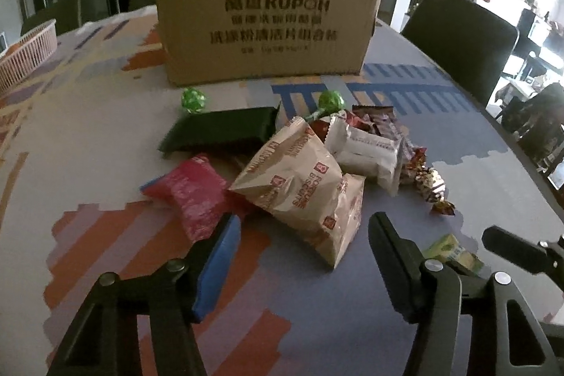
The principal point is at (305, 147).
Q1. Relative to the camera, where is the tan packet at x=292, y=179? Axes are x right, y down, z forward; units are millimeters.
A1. (-6, 15, 136)

